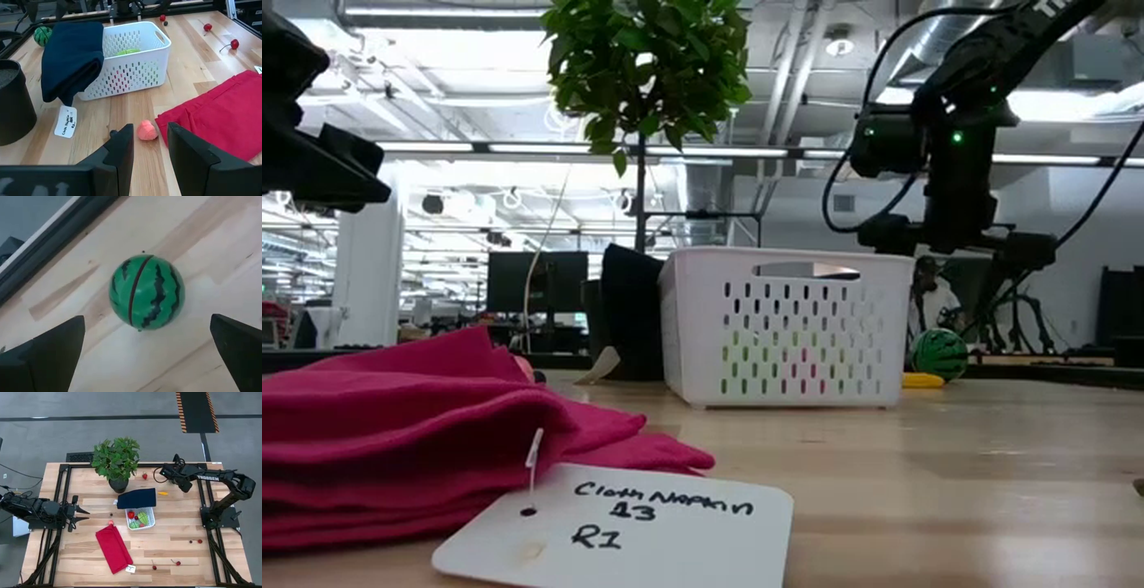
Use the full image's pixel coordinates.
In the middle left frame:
- How far is it, along the gripper's heading, from the fingertips to the striped watermelon ball at 147,292?
(A) 0.027 meters (B) 0.108 meters (C) 0.216 meters (D) 0.054 meters
- A
- Sighting down the gripper, is the striped watermelon ball at 147,292 within 0.02 meters of that line?
(A) Yes (B) No
- A
